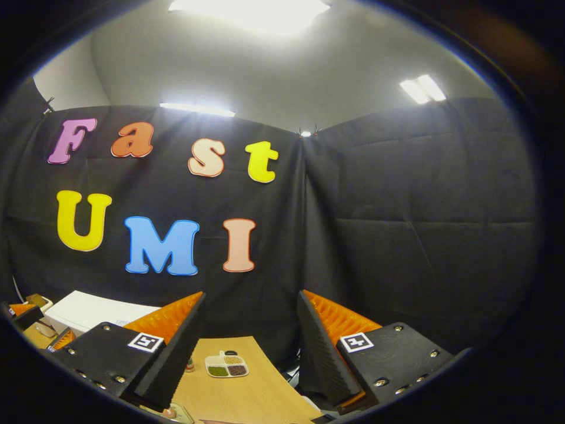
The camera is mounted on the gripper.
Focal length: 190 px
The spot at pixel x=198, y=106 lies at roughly 224.7 cm from the camera.
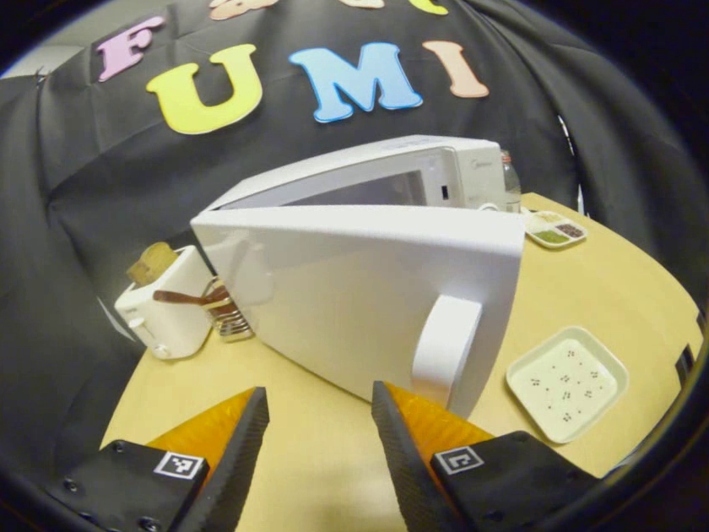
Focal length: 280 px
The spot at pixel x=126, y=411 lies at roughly 30.7 cm from the camera.
